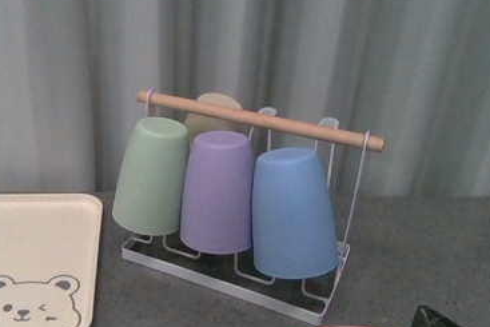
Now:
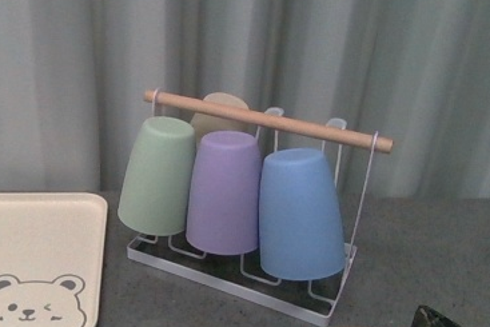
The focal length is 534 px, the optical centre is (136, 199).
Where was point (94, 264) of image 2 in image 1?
[88, 265]
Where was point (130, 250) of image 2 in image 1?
[124, 250]
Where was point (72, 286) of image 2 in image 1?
[67, 286]
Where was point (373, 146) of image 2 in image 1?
[364, 145]
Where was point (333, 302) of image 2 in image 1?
[326, 300]
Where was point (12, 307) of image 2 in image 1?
[7, 308]
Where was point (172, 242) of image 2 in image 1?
[167, 242]
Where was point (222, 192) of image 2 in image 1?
[215, 192]
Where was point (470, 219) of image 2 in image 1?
[463, 217]
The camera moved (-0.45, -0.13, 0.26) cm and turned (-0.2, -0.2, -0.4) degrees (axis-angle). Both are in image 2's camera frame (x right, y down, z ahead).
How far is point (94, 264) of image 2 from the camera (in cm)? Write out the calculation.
In image 1: (88, 265)
Lens distortion: small
Corrected for the turn = (88, 265) rotated by (0.2, 0.2, 0.4) degrees = (89, 263)
Disparity in x = 89 - 94 = -5 px, too small to triangulate
Estimated depth ≈ 60.4 cm
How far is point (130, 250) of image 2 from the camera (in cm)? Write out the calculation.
In image 1: (124, 250)
Lens distortion: small
Corrected for the turn = (124, 250) rotated by (0.2, 0.2, 0.4) degrees = (126, 248)
Disparity in x = 126 - 130 = -4 px, too small to triangulate
Estimated depth ≈ 61.7 cm
